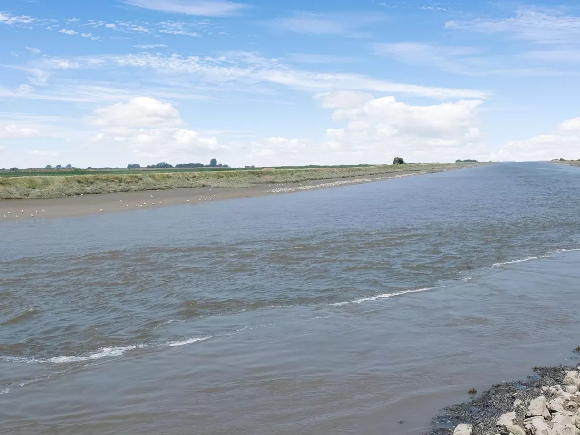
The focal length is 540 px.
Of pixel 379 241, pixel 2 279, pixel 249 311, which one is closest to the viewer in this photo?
pixel 249 311

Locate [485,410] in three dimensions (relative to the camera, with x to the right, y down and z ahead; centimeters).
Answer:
(268, 266, 755)

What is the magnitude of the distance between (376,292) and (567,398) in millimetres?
7109

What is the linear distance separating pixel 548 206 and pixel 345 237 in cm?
2241

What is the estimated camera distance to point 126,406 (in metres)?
7.73

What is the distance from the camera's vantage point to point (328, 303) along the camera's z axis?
13388mm

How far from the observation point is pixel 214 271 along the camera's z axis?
17.0 meters

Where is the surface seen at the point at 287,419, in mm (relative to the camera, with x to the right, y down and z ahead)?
(-40, 2774, 7369)

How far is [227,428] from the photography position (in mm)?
7138

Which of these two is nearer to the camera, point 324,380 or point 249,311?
point 324,380

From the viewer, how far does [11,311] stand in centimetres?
1262

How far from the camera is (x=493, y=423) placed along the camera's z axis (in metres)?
6.92

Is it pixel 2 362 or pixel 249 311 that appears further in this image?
pixel 249 311

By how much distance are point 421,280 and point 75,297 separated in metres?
9.67

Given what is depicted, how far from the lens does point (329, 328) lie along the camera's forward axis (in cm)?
1137

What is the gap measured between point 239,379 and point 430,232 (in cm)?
1874

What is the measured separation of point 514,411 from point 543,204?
3741 cm

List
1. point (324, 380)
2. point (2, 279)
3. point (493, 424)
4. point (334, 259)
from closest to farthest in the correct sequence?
point (493, 424) < point (324, 380) < point (2, 279) < point (334, 259)

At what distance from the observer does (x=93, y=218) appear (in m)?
33.0

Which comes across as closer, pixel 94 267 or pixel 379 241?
pixel 94 267

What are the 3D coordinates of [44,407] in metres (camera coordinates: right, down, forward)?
(-3.62, 2.80, 7.76)

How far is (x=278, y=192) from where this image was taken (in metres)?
59.6

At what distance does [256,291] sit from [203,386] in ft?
20.0
